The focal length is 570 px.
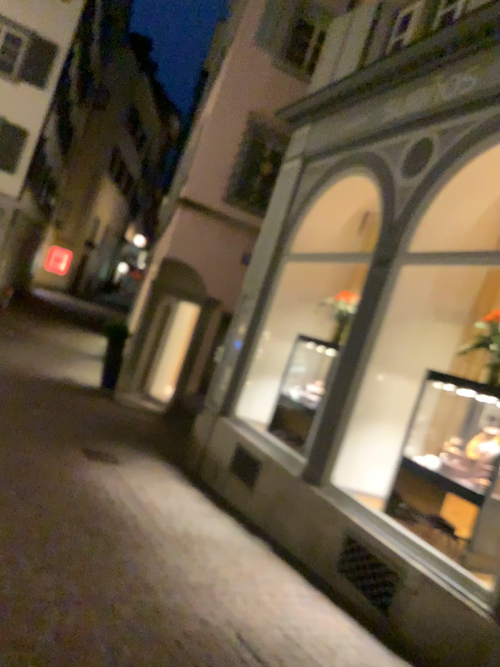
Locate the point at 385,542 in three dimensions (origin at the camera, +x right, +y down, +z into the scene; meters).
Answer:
(0.92, 1.46, 3.82)

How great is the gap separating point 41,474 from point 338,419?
8.23 feet

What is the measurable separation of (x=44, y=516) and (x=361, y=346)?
9.15 feet

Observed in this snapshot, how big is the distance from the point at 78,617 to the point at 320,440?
8.59 ft

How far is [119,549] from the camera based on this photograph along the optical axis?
3676mm

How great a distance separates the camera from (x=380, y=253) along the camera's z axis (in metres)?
4.91

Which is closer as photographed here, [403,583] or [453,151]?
[403,583]

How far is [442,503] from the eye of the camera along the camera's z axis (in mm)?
4238

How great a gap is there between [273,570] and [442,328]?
2409 millimetres

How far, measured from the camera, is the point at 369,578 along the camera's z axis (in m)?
3.79

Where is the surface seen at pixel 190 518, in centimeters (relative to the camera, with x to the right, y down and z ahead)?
(-51, 166, 487)

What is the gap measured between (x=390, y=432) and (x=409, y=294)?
1.20 metres

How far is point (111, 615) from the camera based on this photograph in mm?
2779

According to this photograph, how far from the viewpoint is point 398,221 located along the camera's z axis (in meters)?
4.81

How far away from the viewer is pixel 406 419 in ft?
16.1

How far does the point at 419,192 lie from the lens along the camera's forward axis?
185 inches

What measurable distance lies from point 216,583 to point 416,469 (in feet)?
5.47

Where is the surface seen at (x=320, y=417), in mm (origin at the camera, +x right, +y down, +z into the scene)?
(626, 797, 4973)

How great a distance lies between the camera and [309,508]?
4672 millimetres
